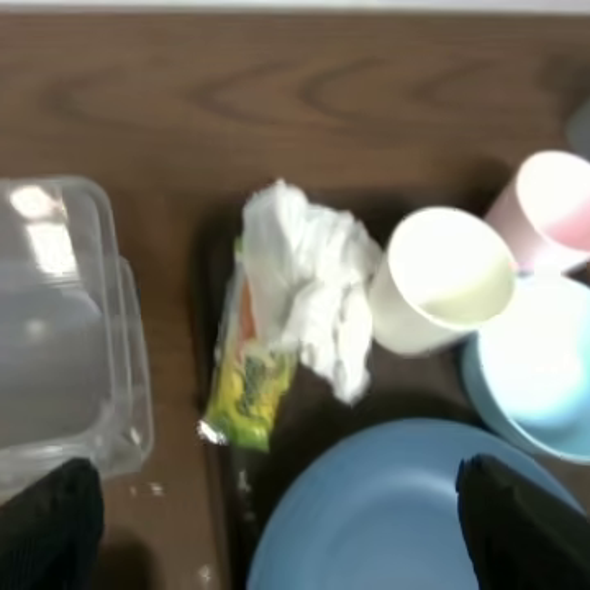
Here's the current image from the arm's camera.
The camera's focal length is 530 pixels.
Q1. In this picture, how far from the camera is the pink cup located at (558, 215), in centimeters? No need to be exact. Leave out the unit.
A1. 37

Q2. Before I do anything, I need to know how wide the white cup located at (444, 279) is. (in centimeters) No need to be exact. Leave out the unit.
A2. 7

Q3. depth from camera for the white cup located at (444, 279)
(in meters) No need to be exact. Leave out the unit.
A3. 0.33

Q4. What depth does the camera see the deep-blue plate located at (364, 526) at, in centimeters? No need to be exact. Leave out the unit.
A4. 31

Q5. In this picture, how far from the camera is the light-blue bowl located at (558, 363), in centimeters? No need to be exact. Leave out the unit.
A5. 37

